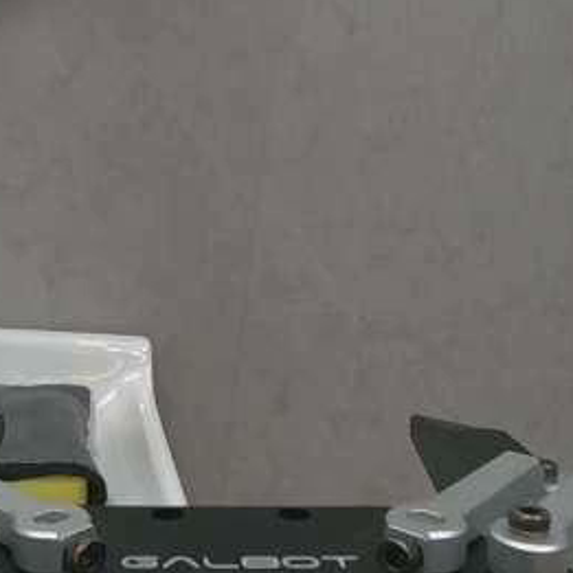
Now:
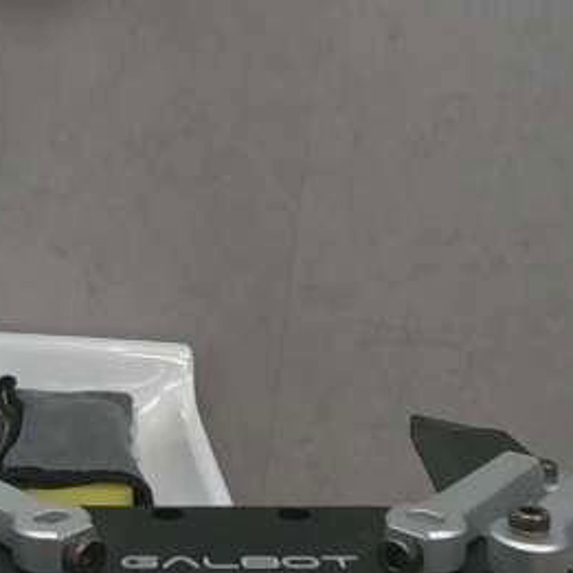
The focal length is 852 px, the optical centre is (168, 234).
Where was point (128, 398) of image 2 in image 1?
[86, 391]
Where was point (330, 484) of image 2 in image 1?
[290, 475]
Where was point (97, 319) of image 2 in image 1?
[56, 313]
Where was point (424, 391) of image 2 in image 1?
[382, 383]
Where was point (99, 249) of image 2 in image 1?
[58, 243]
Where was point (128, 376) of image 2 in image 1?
[85, 369]
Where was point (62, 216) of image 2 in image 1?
[20, 210]
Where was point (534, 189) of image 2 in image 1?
[489, 182]
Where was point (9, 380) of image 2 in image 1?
out of view
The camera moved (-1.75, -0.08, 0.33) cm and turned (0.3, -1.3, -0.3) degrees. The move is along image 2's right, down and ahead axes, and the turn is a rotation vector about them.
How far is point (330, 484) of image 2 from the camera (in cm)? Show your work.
Match in image 1: (290, 475)
Lens distortion: small
Corrected for the turn = (290, 475) rotated by (-0.3, 1.3, 0.3) degrees = (309, 481)
Shift in x = 309 − 330 = -21 px
Pixels from centre = 309 − 168 = 141 px
Depth = (focal length × move right − pixels from centre × move ahead) ÷ shift = (852 × (-1.75) − 141 × 0.33) ÷ (-21) = (-1491 − 46.53) ÷ (-21) = -1537.53 ÷ (-21) = 73.2 cm
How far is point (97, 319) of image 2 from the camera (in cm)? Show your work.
Match in image 1: (56, 313)
Lens distortion: small
Corrected for the turn = (56, 313) rotated by (-0.3, 1.3, 0.3) degrees = (75, 317)
Shift in x = 75 − 97 = -22 px
Pixels from centre = 75 − 168 = -93 px
Depth = (focal length × move right − pixels from centre × move ahead) ÷ shift = (852 × (-1.75) − (-93) × 0.33) ÷ (-22) = (-1491 − (-30.69)) ÷ (-22) = -1460.31 ÷ (-22) = 66.4 cm
